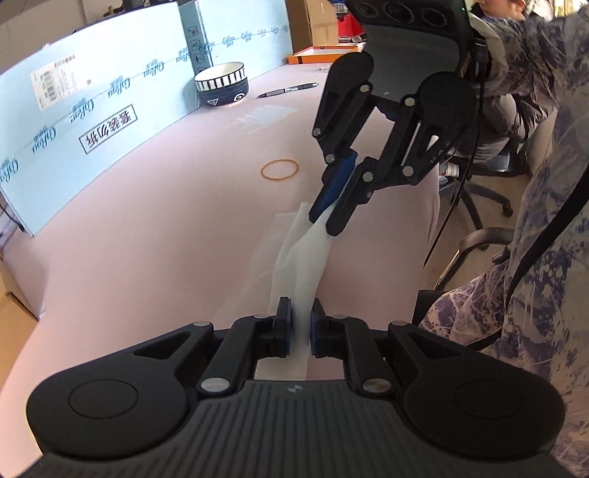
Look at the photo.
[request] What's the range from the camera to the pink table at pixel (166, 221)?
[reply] 0.275 m
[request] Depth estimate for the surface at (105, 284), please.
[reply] 0.221 m
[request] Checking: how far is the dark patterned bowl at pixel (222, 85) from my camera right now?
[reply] 0.485 m
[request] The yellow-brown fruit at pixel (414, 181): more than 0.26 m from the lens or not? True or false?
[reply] Not in the image
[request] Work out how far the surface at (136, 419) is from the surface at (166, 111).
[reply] 0.608 m
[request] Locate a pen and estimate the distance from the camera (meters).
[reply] (287, 90), 0.540 m
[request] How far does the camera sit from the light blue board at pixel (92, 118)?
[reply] 0.363 m
